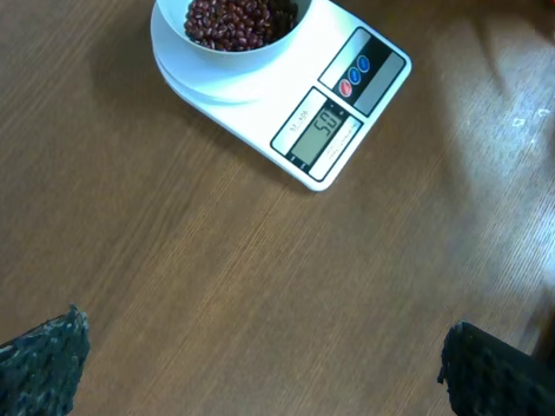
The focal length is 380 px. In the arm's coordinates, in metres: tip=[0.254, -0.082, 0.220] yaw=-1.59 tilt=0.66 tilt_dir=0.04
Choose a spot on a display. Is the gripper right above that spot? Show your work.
Display: at (322, 129)
Going straight down, the gripper lands at: (281, 300)
Gap right in the picture ≈ 0.034 m
Gap up in the picture ≈ 0.145 m
Picture right, in the arm's axes = (cos(yaw), sin(yaw)) = (cos(-1.59), sin(-1.59)) = (-0.019, -1.000)
Picture up, in the arm's axes = (-sin(yaw), cos(yaw)) = (1.000, -0.019)
Move = gap right · picture right + gap up · picture up = 0.034 · (-0.019, -1.000) + 0.145 · (1.000, -0.019) = (0.144, -0.037) m
Target = tip + move = (0.254, -0.082) + (0.144, -0.037) = (0.398, -0.119) m
Length of the move = √(0.144² + (-0.037)²) = 0.149 m
Lined up (within 0.02 m)? 0.149 ≥ 0.02, so no
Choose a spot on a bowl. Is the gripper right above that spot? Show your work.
Bowl: at (222, 60)
Going straight down, the gripper lands at: (281, 300)
Gap right in the picture ≈ -0.045 m
Gap up in the picture ≈ 0.180 m
Picture right, in the arm's axes = (cos(yaw), sin(yaw)) = (cos(-1.59), sin(-1.59)) = (-0.019, -1.000)
Picture up, in the arm's axes = (-sin(yaw), cos(yaw)) = (1.000, -0.019)
Move = gap right · picture right + gap up · picture up = -0.045 · (-0.019, -1.000) + 0.180 · (1.000, -0.019) = (0.181, 0.042) m
Target = tip + move = (0.254, -0.082) + (0.181, 0.042) = (0.435, -0.040) m
Length of the move = √(0.181² + 0.042²) = 0.186 m
Lined up (within 0.02 m)? 0.186 ≥ 0.02, so no
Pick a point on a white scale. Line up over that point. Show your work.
White scale: at (301, 107)
Going straight down, the gripper lands at: (281, 300)
Gap right in the picture ≈ 0.016 m
Gap up in the picture ≈ 0.162 m
Picture right, in the arm's axes = (cos(yaw), sin(yaw)) = (cos(-1.59), sin(-1.59)) = (-0.019, -1.000)
Picture up, in the arm's axes = (-sin(yaw), cos(yaw)) = (1.000, -0.019)
Move = gap right · picture right + gap up · picture up = 0.016 · (-0.019, -1.000) + 0.162 · (1.000, -0.019) = (0.162, -0.019) m
Target = tip + move = (0.254, -0.082) + (0.162, -0.019) = (0.416, -0.101) m
Length of the move = √(0.162² + (-0.019)²) = 0.163 m
Lined up before moving (within 0.02 m)? 0.163 ≥ 0.02, so no
